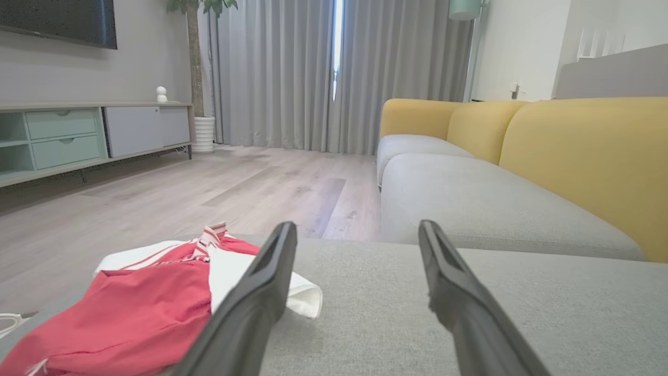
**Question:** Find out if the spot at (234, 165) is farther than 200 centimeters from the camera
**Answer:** Yes.

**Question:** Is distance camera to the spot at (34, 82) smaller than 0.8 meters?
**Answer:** No.

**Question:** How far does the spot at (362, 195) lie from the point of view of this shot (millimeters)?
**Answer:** 2112 millimeters.

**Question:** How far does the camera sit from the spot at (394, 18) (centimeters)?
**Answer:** 345.6 centimeters.

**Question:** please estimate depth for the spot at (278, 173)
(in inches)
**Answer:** 101.5 inches.

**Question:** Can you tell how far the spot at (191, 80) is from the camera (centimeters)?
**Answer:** 316.7 centimeters.

